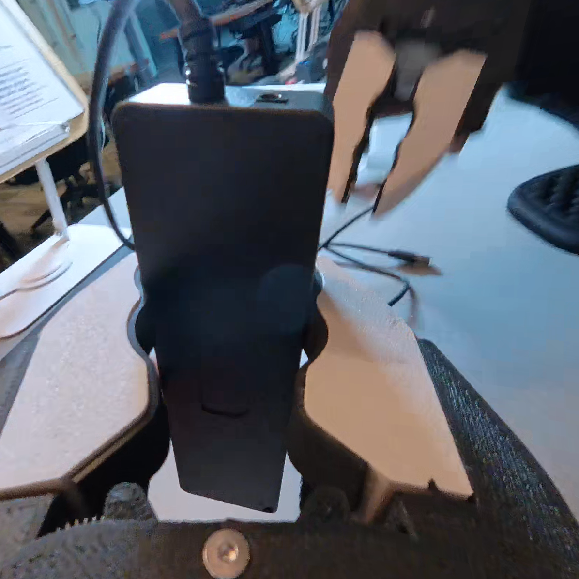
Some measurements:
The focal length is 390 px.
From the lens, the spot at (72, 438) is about 0.063 meters away.
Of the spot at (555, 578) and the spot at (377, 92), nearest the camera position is the spot at (555, 578).
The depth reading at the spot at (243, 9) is 2.930 meters.
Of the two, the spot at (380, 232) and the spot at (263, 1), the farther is the spot at (263, 1).
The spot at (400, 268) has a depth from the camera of 0.380 meters.
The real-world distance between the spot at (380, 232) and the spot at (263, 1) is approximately 3.463 meters.
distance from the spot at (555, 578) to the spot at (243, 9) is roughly 3.617 meters
